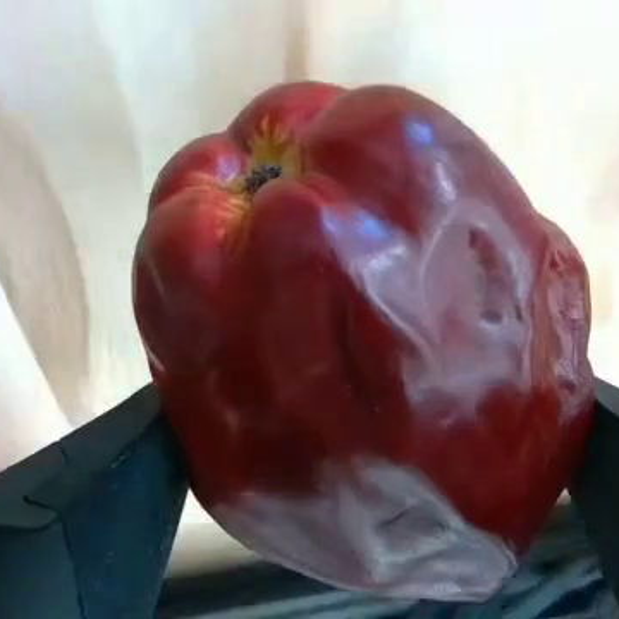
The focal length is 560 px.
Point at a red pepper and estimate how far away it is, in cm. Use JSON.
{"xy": [361, 284], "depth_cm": 6.4}
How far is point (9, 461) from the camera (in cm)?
18.2
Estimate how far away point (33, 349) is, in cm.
16.1
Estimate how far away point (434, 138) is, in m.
0.07
